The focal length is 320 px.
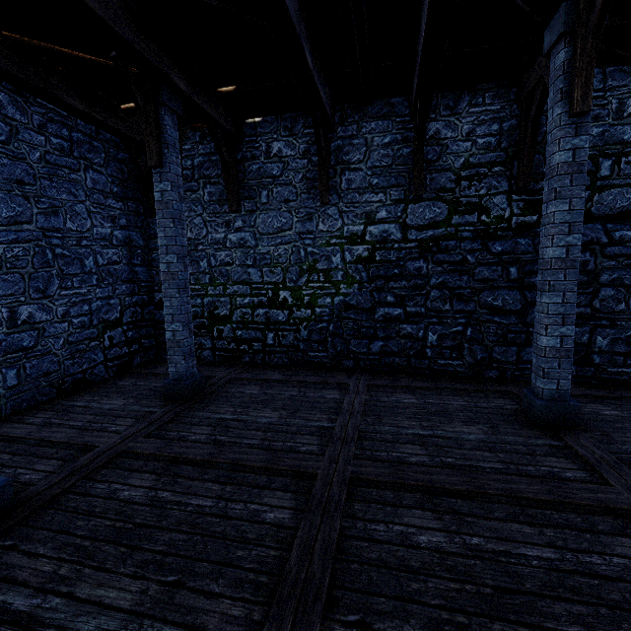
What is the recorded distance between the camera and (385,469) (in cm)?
358

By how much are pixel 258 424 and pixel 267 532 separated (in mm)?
2119

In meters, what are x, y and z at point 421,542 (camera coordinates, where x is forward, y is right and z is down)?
(2.63, 0.89, 1.90)

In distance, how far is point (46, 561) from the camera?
8.41ft

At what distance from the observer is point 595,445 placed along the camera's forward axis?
3.95 m

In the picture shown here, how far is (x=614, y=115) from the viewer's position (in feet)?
19.6

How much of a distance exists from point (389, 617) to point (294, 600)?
64 cm

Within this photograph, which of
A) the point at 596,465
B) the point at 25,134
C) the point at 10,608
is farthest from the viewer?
the point at 25,134

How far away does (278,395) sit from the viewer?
5980mm

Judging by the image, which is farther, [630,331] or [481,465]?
[630,331]

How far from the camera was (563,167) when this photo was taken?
411 cm

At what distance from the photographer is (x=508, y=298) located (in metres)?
6.31

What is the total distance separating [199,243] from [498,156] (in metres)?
7.13

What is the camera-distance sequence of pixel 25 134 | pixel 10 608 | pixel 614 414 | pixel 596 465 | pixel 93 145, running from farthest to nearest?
pixel 93 145
pixel 25 134
pixel 614 414
pixel 596 465
pixel 10 608

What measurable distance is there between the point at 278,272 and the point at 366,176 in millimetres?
3003

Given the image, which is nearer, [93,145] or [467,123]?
[467,123]

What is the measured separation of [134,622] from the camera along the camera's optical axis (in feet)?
6.84

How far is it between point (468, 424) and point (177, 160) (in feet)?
21.2

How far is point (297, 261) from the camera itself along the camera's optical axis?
771 cm

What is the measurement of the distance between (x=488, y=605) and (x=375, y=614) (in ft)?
2.53

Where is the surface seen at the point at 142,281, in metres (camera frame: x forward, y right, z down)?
(8.32, -4.56, -0.90)

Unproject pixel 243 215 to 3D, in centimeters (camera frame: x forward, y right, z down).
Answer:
(787, -181, -250)

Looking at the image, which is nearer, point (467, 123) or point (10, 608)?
point (10, 608)
